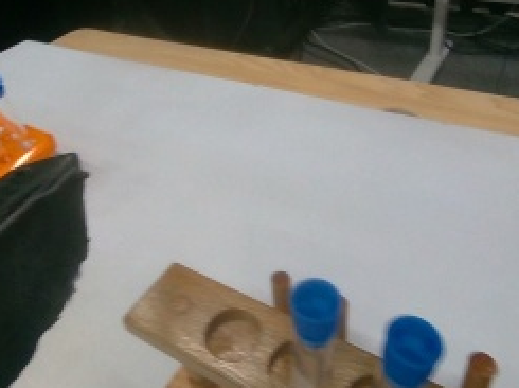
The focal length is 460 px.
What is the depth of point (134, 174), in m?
0.405
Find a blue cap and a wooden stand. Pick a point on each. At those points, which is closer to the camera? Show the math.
Blue cap: at (314, 295), depth ≈ 14.7 cm
Wooden stand: at (206, 323), depth ≈ 18.6 cm
Depths: 14.7 < 18.6
Answer: blue cap
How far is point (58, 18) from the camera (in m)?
1.526
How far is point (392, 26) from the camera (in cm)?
205.4
